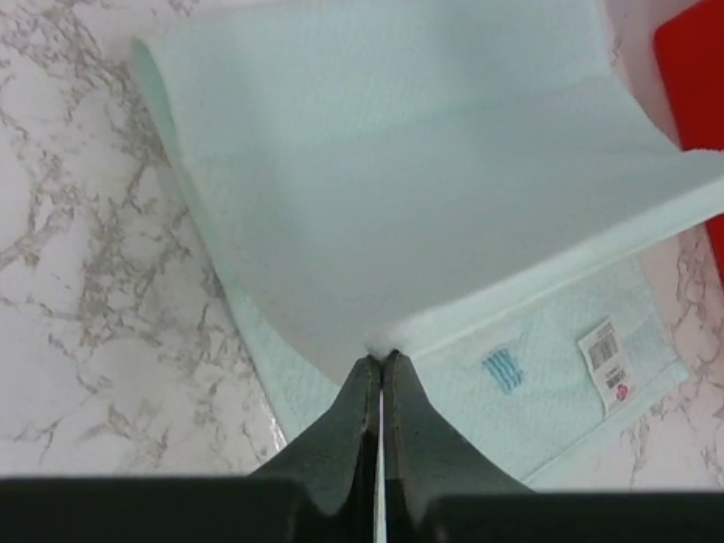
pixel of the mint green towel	(396, 185)
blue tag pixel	(503, 371)
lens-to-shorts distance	No shorts in this image.
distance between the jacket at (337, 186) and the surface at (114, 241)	Not visible.
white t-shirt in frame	No.
